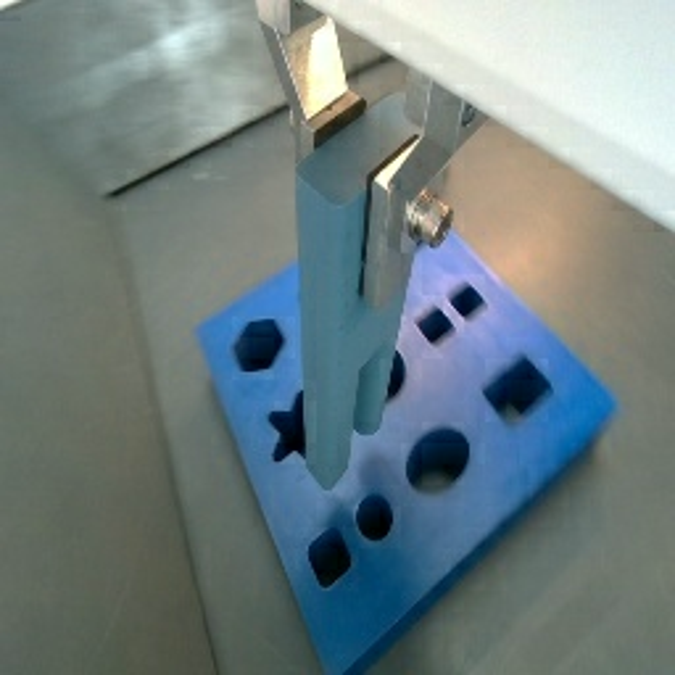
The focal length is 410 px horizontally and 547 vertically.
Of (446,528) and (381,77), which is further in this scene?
(381,77)

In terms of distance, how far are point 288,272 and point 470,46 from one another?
12.08 inches

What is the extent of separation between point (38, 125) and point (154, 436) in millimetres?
382

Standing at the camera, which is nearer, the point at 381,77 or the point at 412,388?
the point at 412,388

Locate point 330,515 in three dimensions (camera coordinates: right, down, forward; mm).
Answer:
(1, 84, 264)

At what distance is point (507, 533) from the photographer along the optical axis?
29.2 cm

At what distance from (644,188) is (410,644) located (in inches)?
10.37

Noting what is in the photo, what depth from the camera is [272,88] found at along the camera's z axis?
0.59 meters

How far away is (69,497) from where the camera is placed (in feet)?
0.90

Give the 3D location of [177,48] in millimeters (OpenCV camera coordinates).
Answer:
(-201, -291, 544)

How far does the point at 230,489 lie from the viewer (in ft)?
1.09

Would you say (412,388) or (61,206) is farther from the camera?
(61,206)

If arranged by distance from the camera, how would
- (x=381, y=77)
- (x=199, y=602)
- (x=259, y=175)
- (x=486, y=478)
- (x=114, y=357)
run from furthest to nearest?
(x=381, y=77) → (x=259, y=175) → (x=114, y=357) → (x=199, y=602) → (x=486, y=478)

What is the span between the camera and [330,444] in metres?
0.20

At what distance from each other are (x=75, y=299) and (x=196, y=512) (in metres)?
0.20

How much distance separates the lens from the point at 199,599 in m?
0.30

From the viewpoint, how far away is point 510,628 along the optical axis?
265 millimetres

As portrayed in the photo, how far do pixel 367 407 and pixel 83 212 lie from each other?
1.386 feet

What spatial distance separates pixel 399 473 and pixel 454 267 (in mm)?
151

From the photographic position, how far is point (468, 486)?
0.26 meters

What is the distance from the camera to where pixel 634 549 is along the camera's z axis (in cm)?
27.9

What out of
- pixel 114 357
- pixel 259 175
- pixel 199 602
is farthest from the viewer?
pixel 259 175

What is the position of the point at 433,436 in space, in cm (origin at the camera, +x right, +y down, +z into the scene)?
(7.3, 5.0, 28.8)
